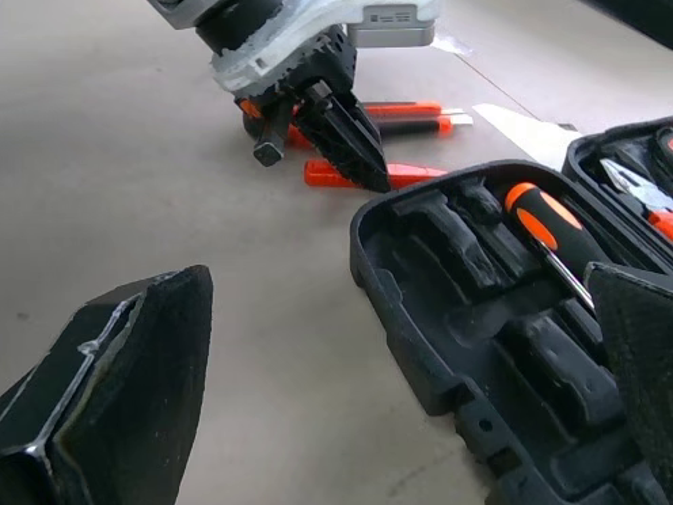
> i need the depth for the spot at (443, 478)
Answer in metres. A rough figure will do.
0.20 metres
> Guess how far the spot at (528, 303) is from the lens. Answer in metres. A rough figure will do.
0.24 metres
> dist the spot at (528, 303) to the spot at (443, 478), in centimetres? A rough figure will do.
9 centimetres
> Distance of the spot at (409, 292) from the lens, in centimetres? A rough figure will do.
25 centimetres
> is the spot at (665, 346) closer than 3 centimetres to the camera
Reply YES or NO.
NO
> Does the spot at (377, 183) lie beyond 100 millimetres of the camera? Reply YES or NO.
YES
